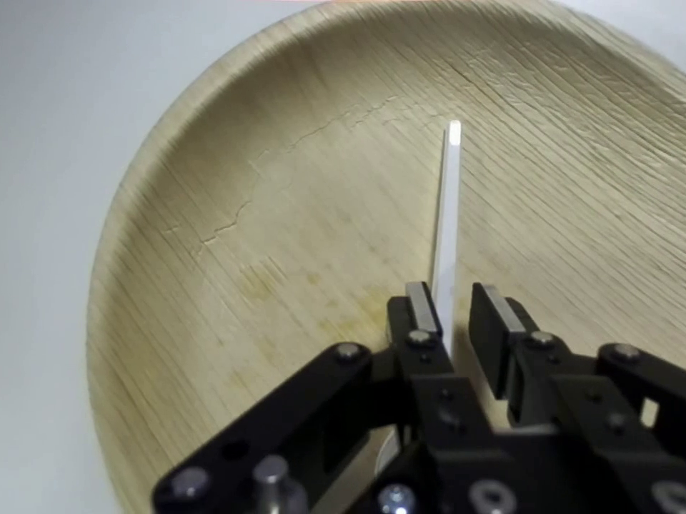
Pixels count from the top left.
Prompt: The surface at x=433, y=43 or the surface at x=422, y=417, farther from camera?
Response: surface at x=433, y=43

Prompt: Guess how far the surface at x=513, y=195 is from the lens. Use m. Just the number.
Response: 0.194

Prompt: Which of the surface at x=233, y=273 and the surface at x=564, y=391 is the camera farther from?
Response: surface at x=233, y=273

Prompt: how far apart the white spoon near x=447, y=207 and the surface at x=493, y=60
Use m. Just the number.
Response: 0.056

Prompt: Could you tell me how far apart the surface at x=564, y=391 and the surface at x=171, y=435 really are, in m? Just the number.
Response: 0.138

